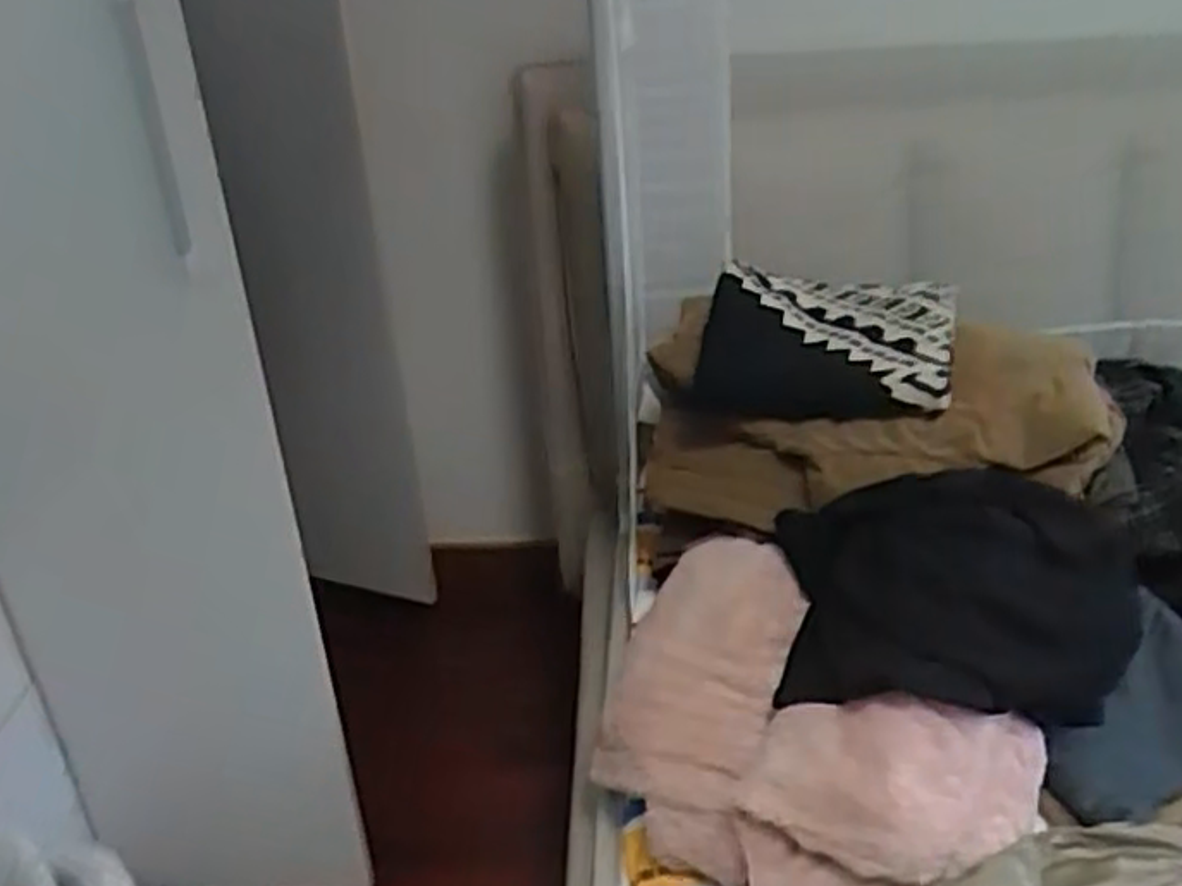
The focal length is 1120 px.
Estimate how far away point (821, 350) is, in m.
1.341
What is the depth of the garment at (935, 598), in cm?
117.8
